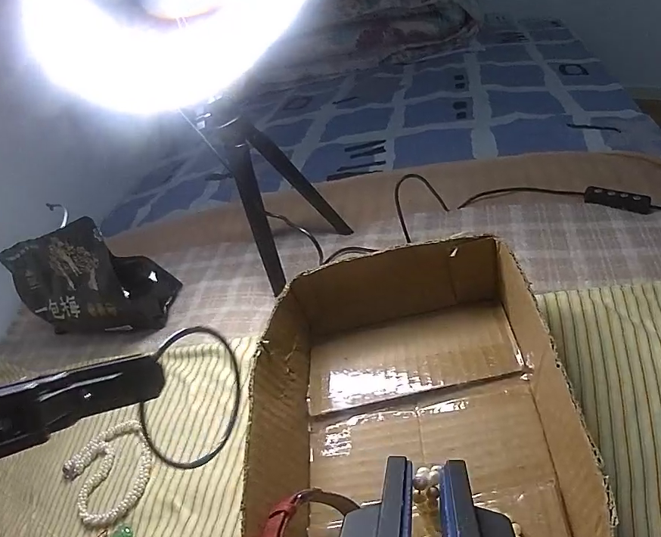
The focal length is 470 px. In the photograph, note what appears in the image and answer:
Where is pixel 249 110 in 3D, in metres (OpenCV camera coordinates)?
(-0.204, -0.381, 1.068)

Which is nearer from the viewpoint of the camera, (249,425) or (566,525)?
(566,525)

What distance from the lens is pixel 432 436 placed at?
27.4 centimetres

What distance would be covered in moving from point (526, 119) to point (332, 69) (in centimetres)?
59.8

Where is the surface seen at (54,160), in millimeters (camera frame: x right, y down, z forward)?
(-543, -228, 779)

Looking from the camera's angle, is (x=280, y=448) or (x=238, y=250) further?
(x=238, y=250)

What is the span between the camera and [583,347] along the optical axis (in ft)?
0.930

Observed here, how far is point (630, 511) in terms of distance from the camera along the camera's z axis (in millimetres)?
190

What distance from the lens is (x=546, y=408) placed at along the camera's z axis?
0.242 meters

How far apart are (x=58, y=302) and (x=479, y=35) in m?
1.172

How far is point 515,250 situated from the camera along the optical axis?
0.390 m

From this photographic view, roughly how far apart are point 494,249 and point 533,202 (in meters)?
0.160

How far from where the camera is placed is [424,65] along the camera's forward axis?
0.981 meters

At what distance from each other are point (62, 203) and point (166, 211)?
24.8 cm

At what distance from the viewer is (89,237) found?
42.5cm

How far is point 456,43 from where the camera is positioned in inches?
39.67

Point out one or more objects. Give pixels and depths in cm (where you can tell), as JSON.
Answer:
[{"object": "bangle", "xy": [237, 398]}, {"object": "open cardboard box", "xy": [278, 398], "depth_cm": 29.7}, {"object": "pearl necklace", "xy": [431, 489]}, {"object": "red strap", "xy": [280, 523], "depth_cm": 20.7}]

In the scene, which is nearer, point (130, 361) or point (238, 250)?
point (130, 361)
